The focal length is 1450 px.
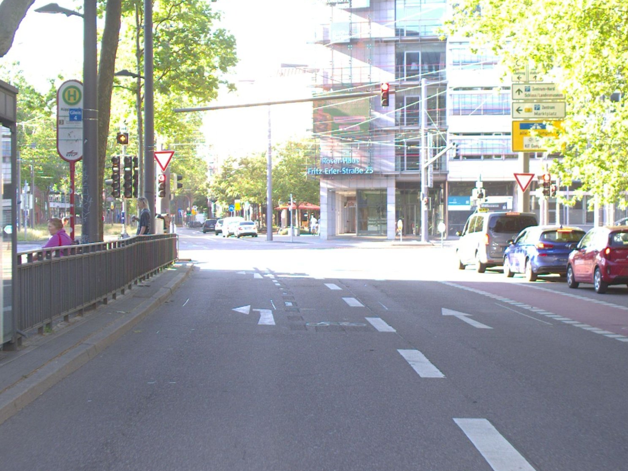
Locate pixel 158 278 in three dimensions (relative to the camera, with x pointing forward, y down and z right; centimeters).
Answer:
(3130, 93, -337)

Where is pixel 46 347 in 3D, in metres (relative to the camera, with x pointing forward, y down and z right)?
(15.21, 1.18, -2.81)

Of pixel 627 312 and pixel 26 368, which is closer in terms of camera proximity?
pixel 26 368

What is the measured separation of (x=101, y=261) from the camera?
67.2ft

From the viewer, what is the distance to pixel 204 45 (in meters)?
38.8

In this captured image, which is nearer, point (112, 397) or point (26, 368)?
point (112, 397)

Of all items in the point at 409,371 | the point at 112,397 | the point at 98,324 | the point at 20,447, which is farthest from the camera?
the point at 98,324

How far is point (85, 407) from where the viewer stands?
11.7m

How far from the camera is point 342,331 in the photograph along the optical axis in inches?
800

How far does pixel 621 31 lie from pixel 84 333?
29.2 metres

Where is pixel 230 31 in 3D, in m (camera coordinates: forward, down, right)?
(38.92, -5.45, -2.26)

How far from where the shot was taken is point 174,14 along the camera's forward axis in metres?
41.1

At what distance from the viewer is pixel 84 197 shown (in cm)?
2456

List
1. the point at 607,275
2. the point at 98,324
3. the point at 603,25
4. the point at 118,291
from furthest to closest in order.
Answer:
the point at 603,25, the point at 607,275, the point at 118,291, the point at 98,324

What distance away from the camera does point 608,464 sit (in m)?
9.35

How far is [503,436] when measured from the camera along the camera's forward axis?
34.1 ft

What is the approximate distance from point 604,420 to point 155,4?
95.0 feet

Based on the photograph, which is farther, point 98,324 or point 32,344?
point 98,324

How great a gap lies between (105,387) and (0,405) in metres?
2.22

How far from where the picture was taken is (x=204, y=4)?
39.5 m

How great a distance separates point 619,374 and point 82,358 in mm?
5533

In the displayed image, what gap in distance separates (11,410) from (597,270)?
78.0 ft

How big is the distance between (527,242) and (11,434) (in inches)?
1224
